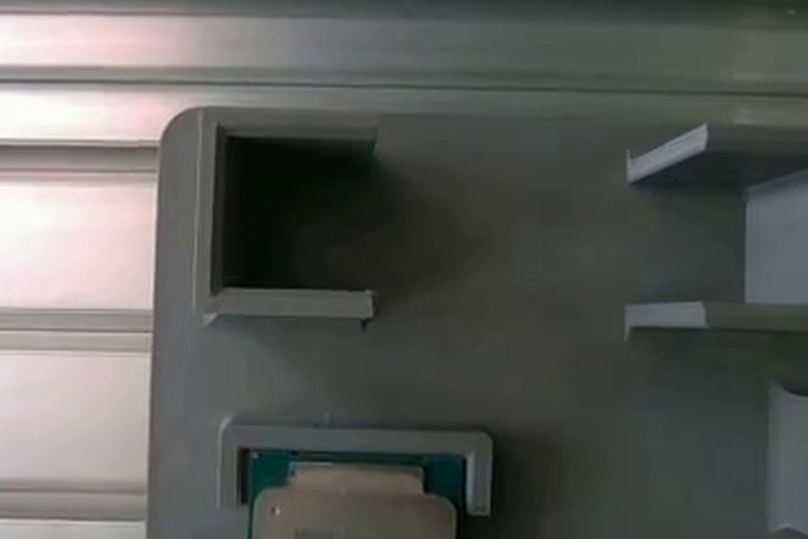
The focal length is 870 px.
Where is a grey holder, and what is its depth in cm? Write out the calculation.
Pixel: (806, 189)
Edges: (751, 129), (753, 329)
Apparent size = √((753 − 751)² + (329 − 129)²) = 200 px
Physical size ≈ 3.7 cm
Depth = focal length × physical size / apparent size = 870 × 3.7 / 200 = 16.1 cm
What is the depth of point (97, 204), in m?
0.206
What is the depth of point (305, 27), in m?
0.207
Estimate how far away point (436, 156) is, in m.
0.199
